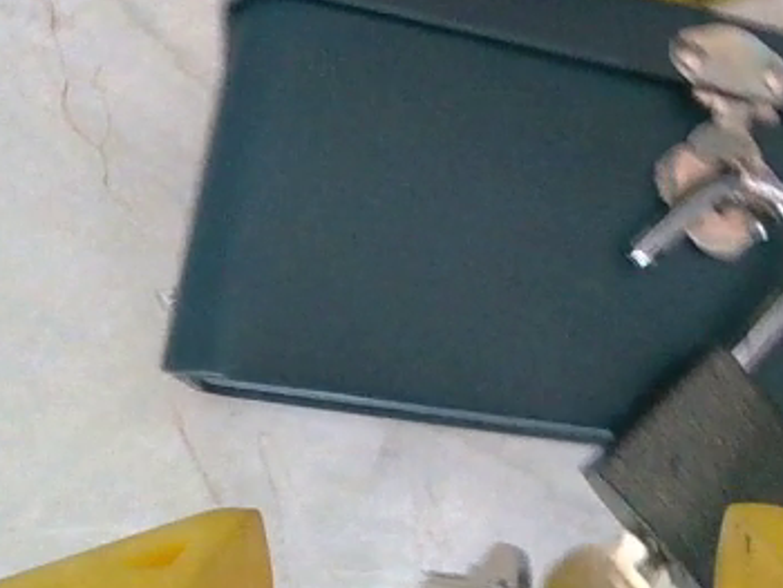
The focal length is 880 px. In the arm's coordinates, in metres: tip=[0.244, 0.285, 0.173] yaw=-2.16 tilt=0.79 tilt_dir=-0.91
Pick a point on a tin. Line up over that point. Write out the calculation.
Tin: pixel (448, 267)
Spot straight below the gripper: (314, 511)
Gap right in the picture ≈ 0.003 m
Gap up in the picture ≈ 0.038 m
Picture right, in the arm's axes = (cos(yaw), sin(yaw)) = (cos(-2.16), sin(-2.16)) = (-0.556, -0.831)
Picture up, in the arm's axes = (-sin(yaw), cos(yaw)) = (0.831, -0.556)
Move = gap right × picture right + gap up × picture up = 0.003 × (-0.556, -0.831) + 0.038 × (0.831, -0.556) = (0.030, -0.024) m
Target = tip + move = (0.244, 0.285) + (0.030, -0.024) = (0.274, 0.261) m
Distance to move = √(0.030² + (-0.024)²) = 0.038 m
Lined up to begin with (within 0.02 m)? 0.038 ≥ 0.02, so no
